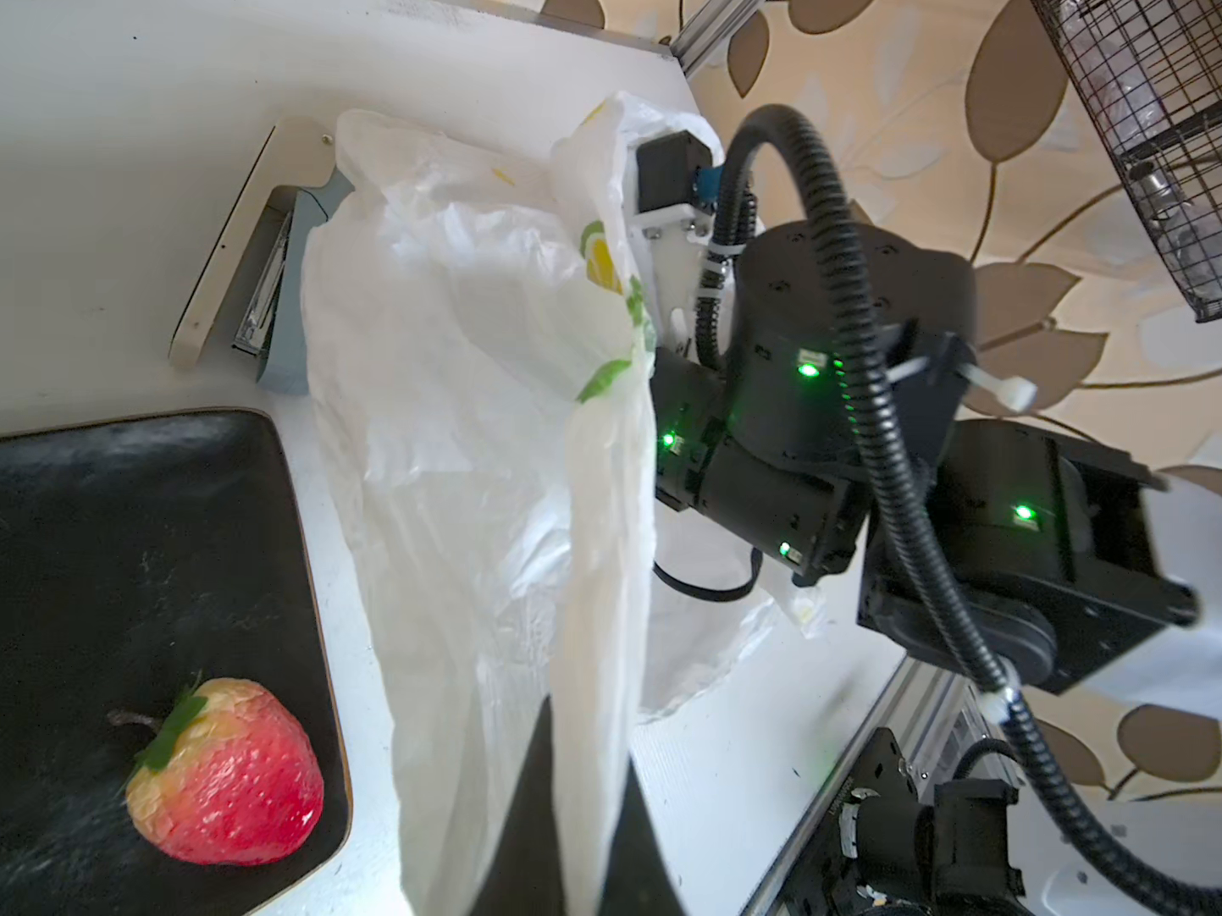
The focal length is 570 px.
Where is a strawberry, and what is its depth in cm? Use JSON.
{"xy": [224, 791], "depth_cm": 21.2}
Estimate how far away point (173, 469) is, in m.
0.263
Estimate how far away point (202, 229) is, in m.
0.319
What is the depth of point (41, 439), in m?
0.239
